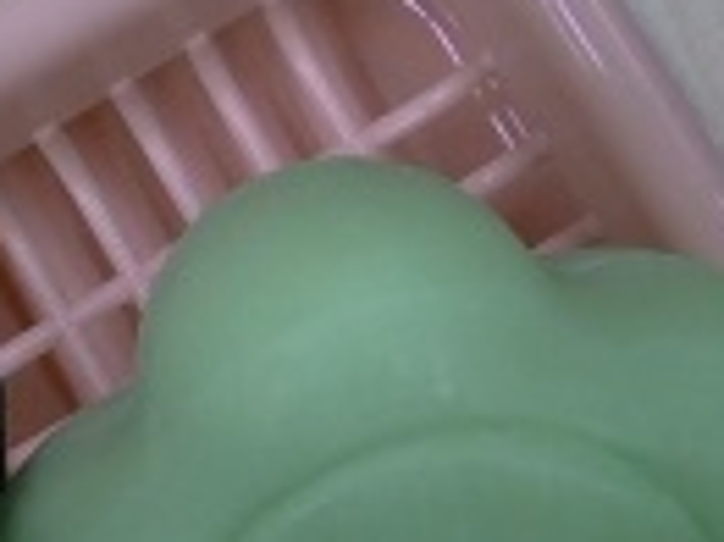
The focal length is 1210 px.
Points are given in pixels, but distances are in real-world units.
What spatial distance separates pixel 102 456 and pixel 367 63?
6.3 centimetres

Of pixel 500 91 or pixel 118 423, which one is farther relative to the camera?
pixel 500 91

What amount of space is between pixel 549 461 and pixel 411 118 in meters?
0.063

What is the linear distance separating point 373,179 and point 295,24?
48 millimetres

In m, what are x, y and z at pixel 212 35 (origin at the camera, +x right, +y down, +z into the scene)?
(-0.015, -0.023, 0.120)

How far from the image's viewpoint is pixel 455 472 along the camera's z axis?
0.225ft

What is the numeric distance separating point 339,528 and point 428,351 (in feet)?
0.037

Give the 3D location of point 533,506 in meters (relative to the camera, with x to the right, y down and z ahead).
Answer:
(0.010, 0.014, 0.069)

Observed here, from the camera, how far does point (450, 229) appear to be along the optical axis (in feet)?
0.246

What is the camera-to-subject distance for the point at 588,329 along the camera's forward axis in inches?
2.95

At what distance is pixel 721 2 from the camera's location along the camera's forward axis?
0.145 metres

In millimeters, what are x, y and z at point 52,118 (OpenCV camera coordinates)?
(-30, -15, 117)

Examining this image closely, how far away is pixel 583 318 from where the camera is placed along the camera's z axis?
0.076 m

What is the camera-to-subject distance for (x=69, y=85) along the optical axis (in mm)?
114

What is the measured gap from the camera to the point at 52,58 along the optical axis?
0.111 m

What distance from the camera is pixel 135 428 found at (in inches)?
2.92

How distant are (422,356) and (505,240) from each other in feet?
0.038

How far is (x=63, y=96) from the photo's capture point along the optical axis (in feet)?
0.379
